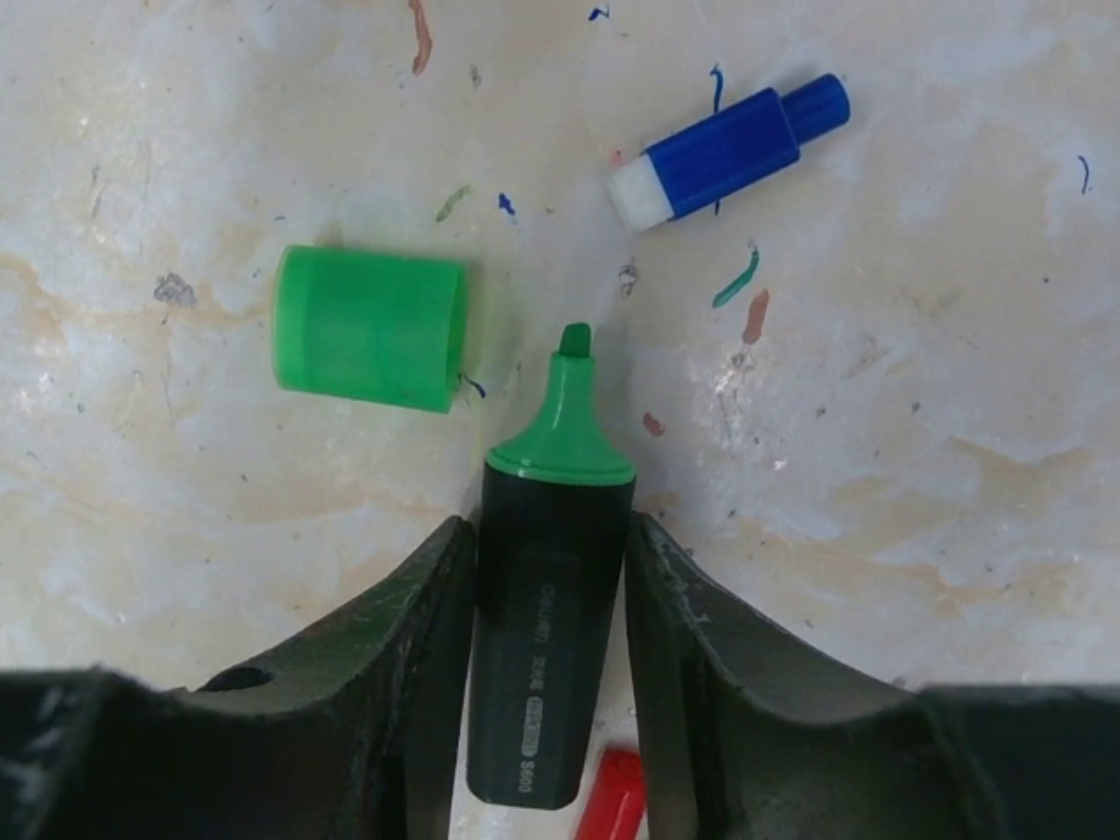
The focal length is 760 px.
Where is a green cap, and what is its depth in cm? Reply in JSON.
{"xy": [371, 307], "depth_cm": 12.7}
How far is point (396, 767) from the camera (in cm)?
7.0
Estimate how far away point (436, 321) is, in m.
0.13
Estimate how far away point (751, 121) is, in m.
0.12
